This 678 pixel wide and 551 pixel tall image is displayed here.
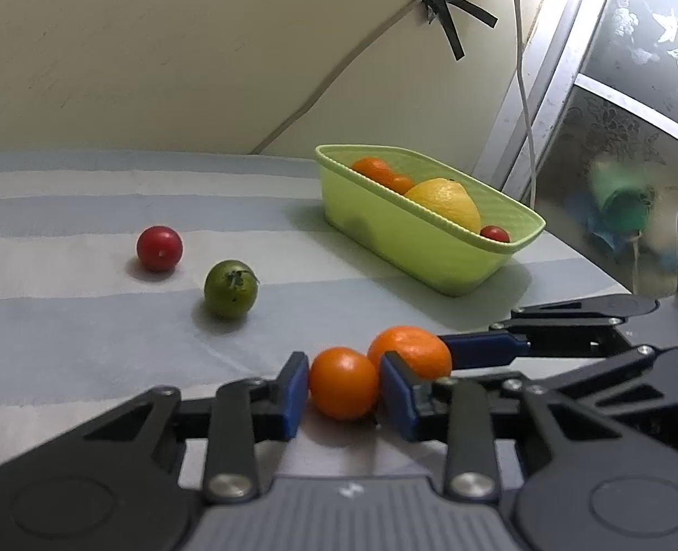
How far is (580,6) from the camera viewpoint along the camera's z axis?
511mm

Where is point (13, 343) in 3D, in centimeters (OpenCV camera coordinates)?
(-14.0, 3.0, 13.4)

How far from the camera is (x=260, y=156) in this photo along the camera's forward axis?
0.437 metres

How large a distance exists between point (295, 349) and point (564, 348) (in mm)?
134

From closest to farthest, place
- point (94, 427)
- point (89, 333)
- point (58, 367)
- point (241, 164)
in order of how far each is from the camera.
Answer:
1. point (94, 427)
2. point (58, 367)
3. point (89, 333)
4. point (241, 164)

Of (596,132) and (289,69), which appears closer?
(289,69)

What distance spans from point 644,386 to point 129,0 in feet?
1.461

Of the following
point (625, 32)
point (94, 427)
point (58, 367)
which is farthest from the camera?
point (625, 32)

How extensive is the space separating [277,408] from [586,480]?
0.256 ft

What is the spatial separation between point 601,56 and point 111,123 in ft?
2.357

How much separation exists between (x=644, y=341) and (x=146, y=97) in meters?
0.433

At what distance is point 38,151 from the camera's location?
298mm

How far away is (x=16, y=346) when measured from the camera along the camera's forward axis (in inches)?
5.28

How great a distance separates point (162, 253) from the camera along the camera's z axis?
0.654ft

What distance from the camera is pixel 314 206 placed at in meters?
0.350

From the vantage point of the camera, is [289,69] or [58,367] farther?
[289,69]

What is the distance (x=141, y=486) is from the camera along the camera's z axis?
0.184 feet

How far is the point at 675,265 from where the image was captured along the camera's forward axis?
483 millimetres

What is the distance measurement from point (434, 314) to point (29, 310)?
0.230 meters

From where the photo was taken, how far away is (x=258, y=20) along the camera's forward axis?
0.359m

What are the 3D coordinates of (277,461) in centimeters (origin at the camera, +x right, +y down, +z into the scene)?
(-2.3, 6.9, 14.1)

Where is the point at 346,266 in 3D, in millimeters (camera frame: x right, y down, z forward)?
(5, -6, 274)
